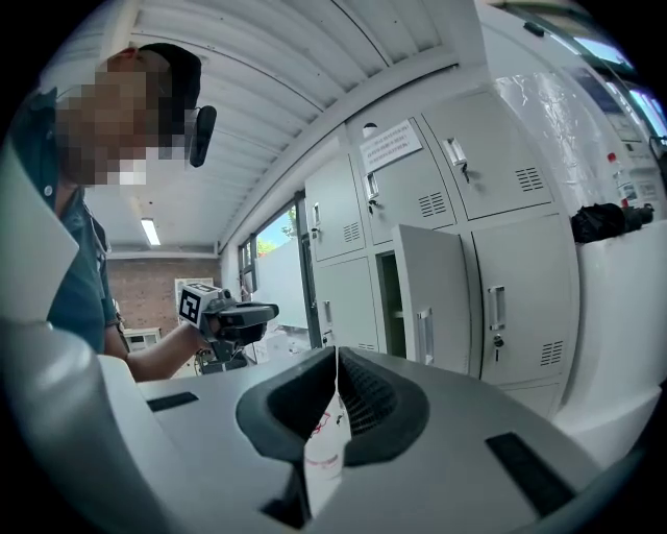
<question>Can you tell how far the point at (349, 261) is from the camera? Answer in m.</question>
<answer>0.608 m.</answer>
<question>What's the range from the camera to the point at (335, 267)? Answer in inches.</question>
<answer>25.9 in.</answer>
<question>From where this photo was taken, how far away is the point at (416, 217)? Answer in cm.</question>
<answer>44.1 cm.</answer>
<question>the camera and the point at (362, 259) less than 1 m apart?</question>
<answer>Yep.</answer>
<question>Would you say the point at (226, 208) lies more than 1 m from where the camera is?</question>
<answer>Yep.</answer>
